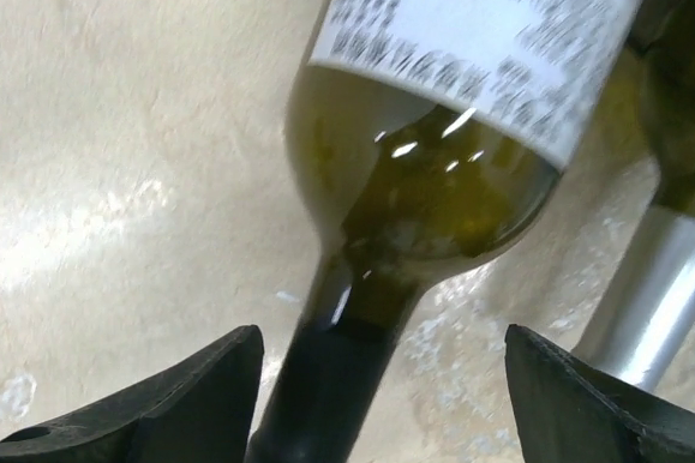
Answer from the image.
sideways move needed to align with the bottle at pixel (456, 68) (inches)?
0.6 in to the right
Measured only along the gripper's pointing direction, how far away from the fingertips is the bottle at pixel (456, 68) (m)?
0.019 m
